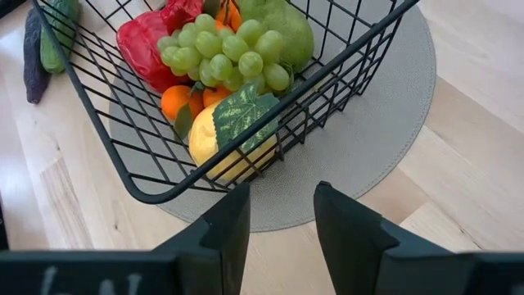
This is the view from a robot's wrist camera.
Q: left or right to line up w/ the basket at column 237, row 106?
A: Left.
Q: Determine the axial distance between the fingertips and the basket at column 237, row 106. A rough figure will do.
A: 9 cm.
